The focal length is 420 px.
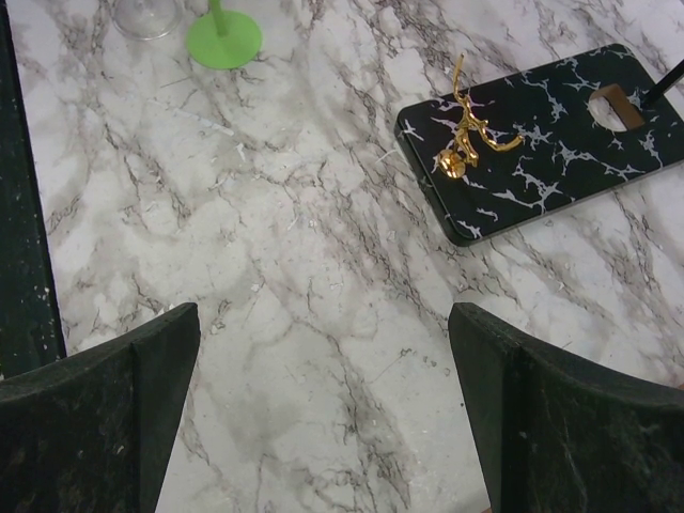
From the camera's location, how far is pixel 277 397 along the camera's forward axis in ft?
1.048

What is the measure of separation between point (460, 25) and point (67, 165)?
0.412m

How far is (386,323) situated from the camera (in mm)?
341

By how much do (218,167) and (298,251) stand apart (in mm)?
108

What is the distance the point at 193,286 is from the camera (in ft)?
1.123

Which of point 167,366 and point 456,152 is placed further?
point 456,152

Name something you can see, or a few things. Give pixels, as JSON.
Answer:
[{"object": "green wine glass", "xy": [224, 40]}, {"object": "clear glass", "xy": [144, 13]}]

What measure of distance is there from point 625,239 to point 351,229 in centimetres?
25.0

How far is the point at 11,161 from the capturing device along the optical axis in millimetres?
367

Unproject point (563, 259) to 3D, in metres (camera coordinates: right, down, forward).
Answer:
(0.193, 0.001, 0.368)

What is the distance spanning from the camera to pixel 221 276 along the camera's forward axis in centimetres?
34.6

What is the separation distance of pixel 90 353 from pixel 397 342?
10.39 inches

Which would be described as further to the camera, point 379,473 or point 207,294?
point 207,294

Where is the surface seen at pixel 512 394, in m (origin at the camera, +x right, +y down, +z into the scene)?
(0.040, 0.032, 0.098)

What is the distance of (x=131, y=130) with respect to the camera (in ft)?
1.258

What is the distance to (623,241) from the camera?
0.377 metres

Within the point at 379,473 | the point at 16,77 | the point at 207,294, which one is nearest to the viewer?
the point at 379,473

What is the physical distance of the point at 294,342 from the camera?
333 mm
